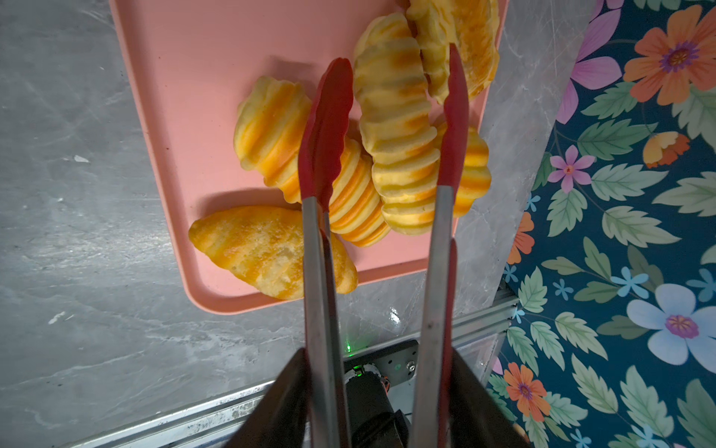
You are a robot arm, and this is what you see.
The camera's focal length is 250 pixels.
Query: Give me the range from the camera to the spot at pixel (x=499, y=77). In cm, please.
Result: about 25.9 cm
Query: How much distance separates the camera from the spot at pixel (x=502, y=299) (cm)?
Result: about 45.6 cm
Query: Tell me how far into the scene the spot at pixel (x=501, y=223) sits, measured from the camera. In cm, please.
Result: about 35.4 cm
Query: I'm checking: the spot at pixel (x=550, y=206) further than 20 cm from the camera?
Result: yes
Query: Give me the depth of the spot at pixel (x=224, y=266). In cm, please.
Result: about 18.1 cm
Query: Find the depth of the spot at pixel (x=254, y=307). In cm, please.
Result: about 22.5 cm
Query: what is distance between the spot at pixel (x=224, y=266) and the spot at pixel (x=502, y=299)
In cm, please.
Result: about 45.0 cm
